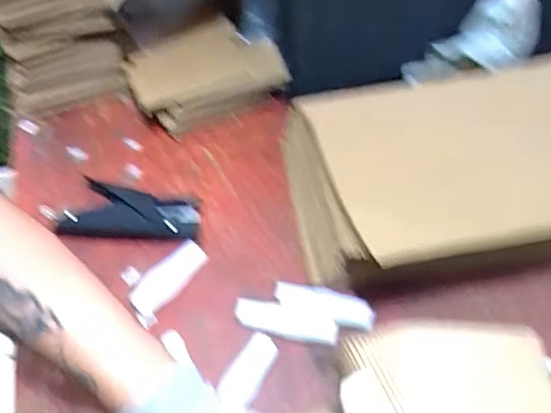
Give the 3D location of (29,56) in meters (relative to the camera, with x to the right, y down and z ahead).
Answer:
(-0.331, -0.202, 0.732)

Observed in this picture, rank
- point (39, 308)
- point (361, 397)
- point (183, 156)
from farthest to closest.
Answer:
1. point (183, 156)
2. point (39, 308)
3. point (361, 397)

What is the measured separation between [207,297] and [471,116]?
0.334 m

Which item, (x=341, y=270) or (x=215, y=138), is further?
(x=215, y=138)

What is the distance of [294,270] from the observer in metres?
0.566

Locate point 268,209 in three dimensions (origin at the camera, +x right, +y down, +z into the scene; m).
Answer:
(-0.008, 0.003, 0.624)

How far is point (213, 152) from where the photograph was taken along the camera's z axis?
2.210 ft

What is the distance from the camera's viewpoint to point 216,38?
2.459ft

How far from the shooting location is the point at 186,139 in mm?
678

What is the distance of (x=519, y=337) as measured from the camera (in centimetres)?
45.3

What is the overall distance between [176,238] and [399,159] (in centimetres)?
25.0

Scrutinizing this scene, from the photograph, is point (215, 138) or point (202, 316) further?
point (215, 138)

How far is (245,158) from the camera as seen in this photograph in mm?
674

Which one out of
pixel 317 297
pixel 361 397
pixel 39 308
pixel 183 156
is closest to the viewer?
pixel 361 397

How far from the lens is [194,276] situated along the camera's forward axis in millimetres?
567

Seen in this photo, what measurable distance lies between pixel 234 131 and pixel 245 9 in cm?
22.8

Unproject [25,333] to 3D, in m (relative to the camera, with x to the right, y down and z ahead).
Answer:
(-0.155, 0.079, 0.338)

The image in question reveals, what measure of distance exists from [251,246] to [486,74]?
0.332 meters

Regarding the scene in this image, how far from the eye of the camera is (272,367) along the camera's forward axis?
511 millimetres

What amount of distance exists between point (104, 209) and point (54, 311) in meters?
0.281

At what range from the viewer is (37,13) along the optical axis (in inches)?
28.65

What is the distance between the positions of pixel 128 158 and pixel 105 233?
4.66 inches

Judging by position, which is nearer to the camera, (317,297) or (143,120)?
(317,297)
